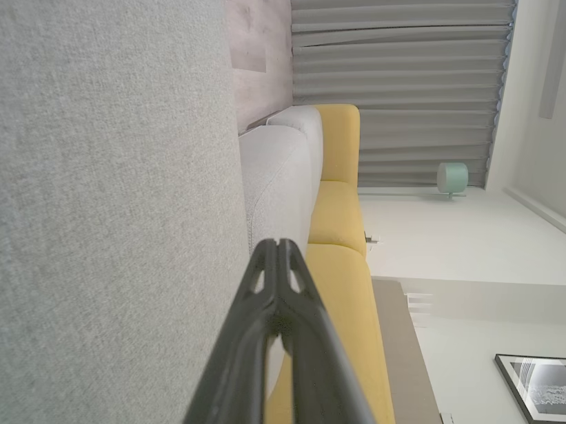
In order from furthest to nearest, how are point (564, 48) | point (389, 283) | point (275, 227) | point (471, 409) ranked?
point (564, 48)
point (389, 283)
point (471, 409)
point (275, 227)

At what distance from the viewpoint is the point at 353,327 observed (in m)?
1.17

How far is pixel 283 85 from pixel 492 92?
6.895 feet

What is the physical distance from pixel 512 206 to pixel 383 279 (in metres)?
1.95

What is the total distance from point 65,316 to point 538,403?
199.7 centimetres

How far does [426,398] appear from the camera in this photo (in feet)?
4.07

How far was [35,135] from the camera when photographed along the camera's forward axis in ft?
0.41

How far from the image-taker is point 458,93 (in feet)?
11.14

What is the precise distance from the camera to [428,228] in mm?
2733

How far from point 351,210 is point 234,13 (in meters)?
1.32

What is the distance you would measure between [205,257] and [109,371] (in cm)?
12.2

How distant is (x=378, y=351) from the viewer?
3.600ft

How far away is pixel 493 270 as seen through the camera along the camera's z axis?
205.8 centimetres

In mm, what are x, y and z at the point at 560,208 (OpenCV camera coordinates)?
(2332, -27, 2811)

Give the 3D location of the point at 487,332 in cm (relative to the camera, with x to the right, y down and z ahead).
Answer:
(118.6, 70.4, 192.9)

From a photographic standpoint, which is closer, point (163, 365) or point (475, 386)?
point (163, 365)

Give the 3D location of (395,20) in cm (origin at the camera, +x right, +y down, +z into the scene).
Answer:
(105.9, -181.4, 323.2)

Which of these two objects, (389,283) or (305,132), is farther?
(389,283)

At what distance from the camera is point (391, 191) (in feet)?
12.24

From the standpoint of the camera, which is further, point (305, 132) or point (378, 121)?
point (378, 121)

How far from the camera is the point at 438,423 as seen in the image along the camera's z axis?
1.14m

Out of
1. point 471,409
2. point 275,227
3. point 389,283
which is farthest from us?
point 389,283

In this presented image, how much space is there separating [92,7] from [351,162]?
110.67 inches
